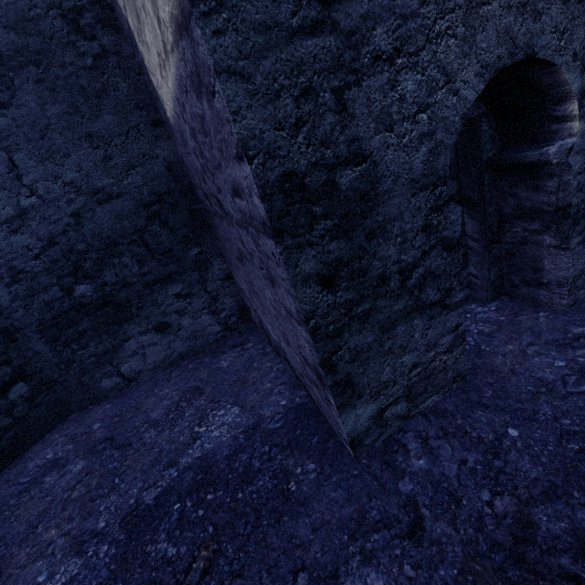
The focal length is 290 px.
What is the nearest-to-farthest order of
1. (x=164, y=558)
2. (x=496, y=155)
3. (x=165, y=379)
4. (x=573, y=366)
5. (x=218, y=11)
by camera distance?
(x=218, y=11) < (x=164, y=558) < (x=573, y=366) < (x=496, y=155) < (x=165, y=379)

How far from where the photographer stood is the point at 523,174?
235 centimetres

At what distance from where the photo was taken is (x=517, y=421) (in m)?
1.87

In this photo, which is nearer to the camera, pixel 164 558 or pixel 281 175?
pixel 281 175

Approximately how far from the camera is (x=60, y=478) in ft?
8.84

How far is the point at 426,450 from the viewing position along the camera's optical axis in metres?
1.89

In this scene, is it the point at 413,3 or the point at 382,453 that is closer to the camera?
the point at 413,3

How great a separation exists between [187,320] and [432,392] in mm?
2929

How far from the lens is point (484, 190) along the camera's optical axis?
253 centimetres

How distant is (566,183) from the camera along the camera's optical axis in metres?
2.14

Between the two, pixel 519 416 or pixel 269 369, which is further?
pixel 269 369

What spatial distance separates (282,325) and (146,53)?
2318 millimetres

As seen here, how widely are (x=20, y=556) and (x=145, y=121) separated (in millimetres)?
3859

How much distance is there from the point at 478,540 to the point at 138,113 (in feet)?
14.0

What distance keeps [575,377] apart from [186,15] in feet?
9.79

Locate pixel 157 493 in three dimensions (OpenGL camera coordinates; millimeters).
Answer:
(-1028, -1530, -2230)

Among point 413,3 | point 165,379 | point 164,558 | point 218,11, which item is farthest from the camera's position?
point 165,379

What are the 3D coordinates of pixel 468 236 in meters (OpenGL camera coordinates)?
(1.73, 0.55, -2.88)

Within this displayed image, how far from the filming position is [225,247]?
3.21 metres

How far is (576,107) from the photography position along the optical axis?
6.31 feet

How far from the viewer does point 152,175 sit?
3.22 m

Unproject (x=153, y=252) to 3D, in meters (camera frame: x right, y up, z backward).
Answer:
(-1.64, 0.47, -3.44)

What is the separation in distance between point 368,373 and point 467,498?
81 centimetres
